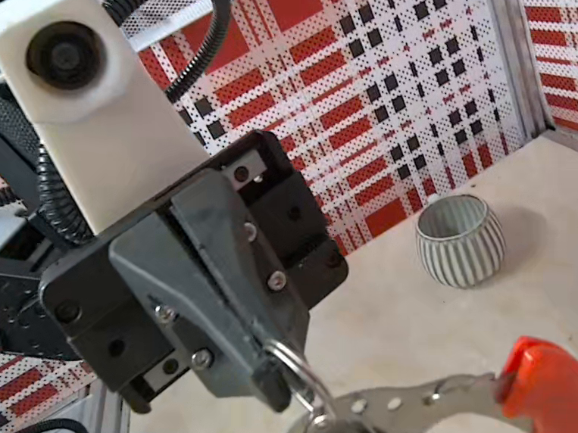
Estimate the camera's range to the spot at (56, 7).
5.7in

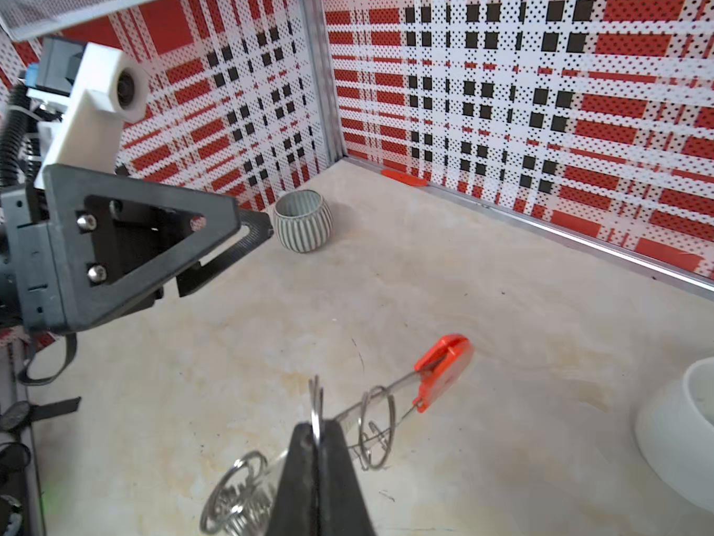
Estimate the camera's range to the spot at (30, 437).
16.7in

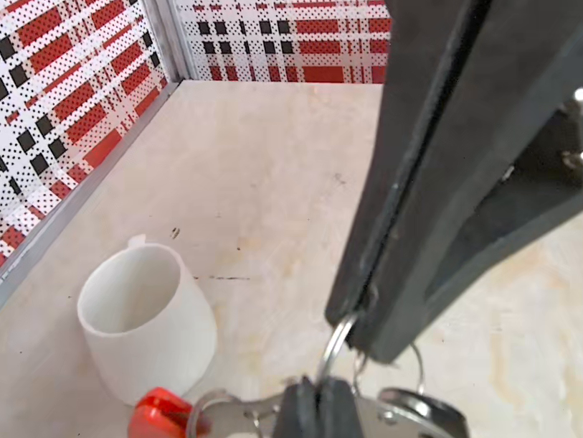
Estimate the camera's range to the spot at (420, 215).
3.7in

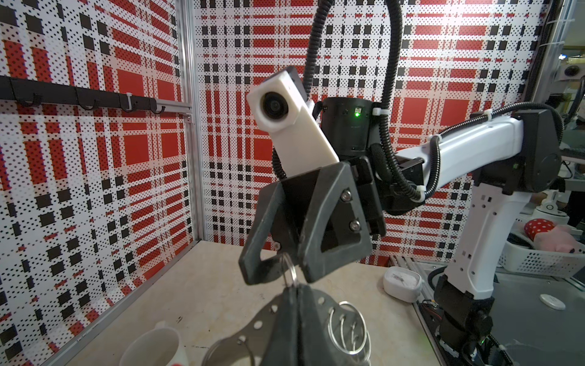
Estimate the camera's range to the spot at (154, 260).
25.0in

